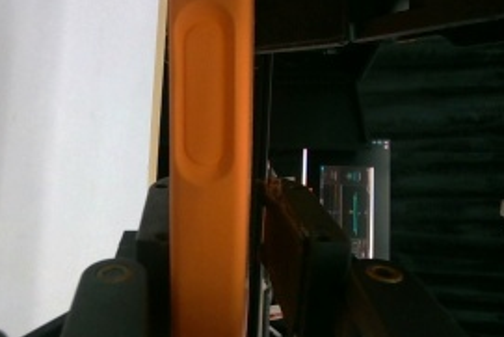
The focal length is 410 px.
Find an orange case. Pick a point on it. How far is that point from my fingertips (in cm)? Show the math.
Where the fingertips would meet: at (224, 208), depth ≈ 11.2 cm
Orange case: at (211, 8), depth ≈ 5.4 cm
Ahead = object depth - fingertip depth = 5.4 - 11.2 = -5.8 cm
Right of the fingertips ≈ -0.6 cm
Down from the fingertips ≈ -3.0 cm
Total distance = √(ahead² + right² + down²) = √((-5.8)² + (-0.6)² + (-3.0)²) = 6.6 cm
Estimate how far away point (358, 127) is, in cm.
175.8
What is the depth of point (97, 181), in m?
0.333
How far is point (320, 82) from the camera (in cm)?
199.5
